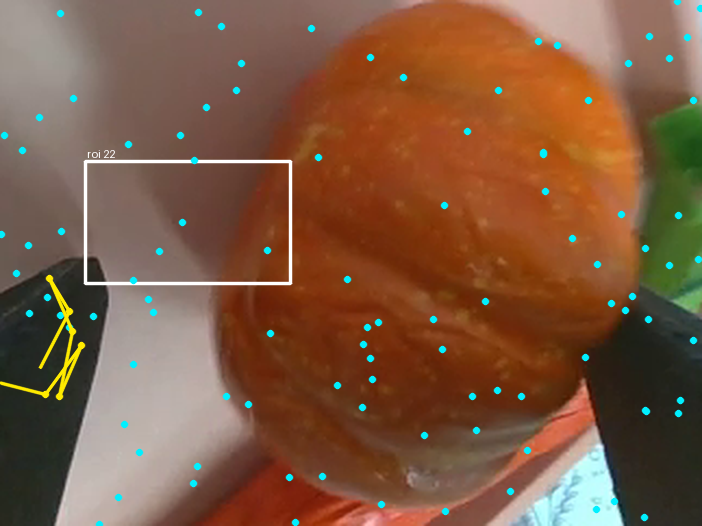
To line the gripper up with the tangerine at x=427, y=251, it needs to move 1.2 cm to the right.
